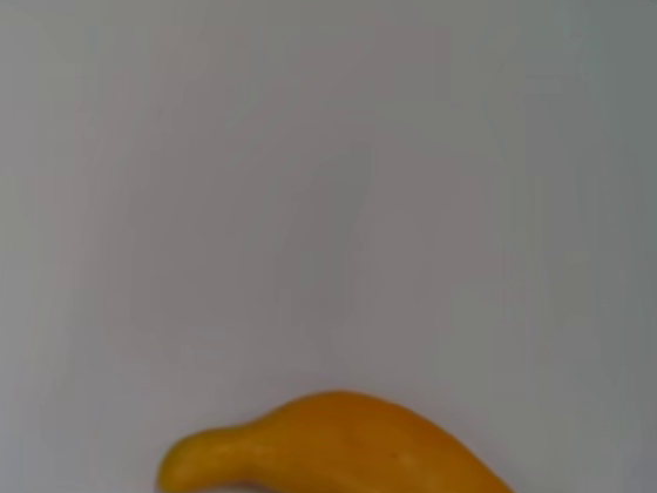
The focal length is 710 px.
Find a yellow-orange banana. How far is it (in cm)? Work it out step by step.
Pixel: (341, 457)
Edges: (168, 452), (471, 452)
Size in the image = 471 - 168 = 303 px
Real size ≈ 8.8 cm
Distance from the camera = focal length × real size / size in the image = 710 × 8.8 / 303 = 20.6 cm
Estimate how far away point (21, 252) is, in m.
0.235
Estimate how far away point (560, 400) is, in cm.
26.0
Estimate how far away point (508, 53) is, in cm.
37.9
